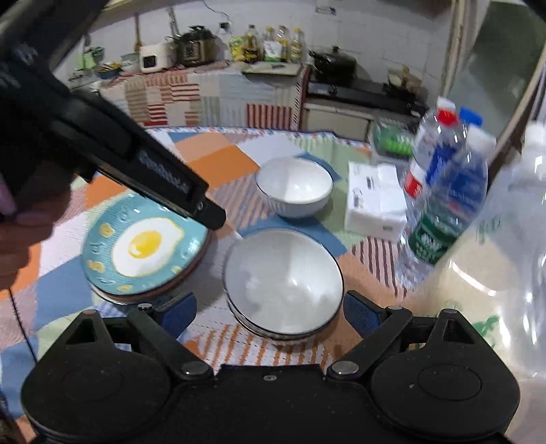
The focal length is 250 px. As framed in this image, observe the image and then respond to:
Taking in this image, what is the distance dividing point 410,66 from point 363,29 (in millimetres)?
383

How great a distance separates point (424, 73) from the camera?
1.176 meters

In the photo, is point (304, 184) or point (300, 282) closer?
point (300, 282)

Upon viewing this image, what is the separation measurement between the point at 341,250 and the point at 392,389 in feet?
1.074

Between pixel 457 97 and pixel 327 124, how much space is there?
708mm

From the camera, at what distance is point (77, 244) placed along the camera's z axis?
0.369 metres

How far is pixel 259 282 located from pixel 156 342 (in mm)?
227

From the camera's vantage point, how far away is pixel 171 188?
0.103 metres

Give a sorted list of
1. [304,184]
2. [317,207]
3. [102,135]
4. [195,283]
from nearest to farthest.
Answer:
[102,135] < [195,283] < [317,207] < [304,184]

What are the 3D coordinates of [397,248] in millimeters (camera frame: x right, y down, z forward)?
(201, 17, 364)

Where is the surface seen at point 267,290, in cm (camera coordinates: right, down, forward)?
(-0.2, 6.2, 29.6)

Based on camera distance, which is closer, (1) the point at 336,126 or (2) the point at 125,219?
(2) the point at 125,219

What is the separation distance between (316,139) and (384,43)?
1.256m

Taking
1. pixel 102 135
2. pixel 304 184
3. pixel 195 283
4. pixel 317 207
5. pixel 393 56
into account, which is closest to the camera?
pixel 102 135

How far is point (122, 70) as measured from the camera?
1366mm

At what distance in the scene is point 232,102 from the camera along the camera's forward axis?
48.76 inches

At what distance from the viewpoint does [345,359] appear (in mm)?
61

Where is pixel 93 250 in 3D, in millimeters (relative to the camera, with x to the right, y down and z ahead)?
(-261, 19, 313)

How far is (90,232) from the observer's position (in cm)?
32.3

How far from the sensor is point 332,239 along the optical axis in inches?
14.77

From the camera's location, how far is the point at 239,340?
0.888ft

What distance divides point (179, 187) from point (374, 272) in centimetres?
30.4

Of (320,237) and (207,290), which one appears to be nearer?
(207,290)
